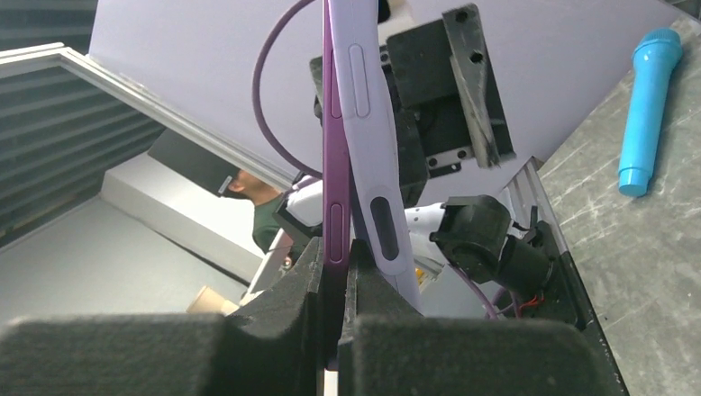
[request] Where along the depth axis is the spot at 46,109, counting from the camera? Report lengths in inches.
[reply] Roughly 102.6 inches
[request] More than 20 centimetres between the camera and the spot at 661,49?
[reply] Yes
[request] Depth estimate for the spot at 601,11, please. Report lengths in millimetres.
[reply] Roughly 572 millimetres
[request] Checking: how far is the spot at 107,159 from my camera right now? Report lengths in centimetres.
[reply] Roughly 333.0 centimetres
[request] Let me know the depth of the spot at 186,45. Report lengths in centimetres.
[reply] Roughly 74.1 centimetres
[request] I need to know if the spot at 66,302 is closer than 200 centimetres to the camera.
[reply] No
